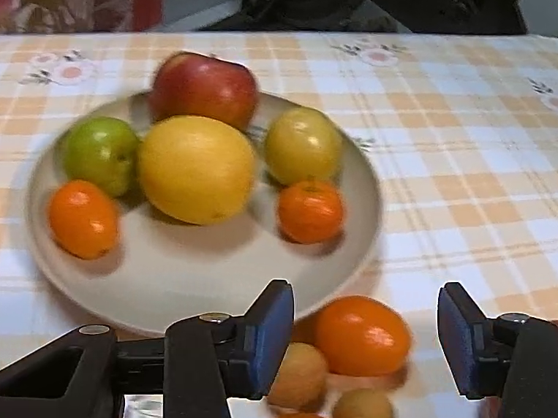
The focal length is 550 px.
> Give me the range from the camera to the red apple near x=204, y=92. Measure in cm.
Approx. 29.9 cm
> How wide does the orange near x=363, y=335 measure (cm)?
Approx. 4.3 cm
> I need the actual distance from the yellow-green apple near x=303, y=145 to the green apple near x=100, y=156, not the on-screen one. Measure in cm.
Approx. 11.2 cm
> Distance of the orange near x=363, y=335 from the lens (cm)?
Approx. 22.6 cm
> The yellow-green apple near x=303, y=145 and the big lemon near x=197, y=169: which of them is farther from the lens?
The yellow-green apple
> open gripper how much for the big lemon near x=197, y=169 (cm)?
Approx. 6.3 cm
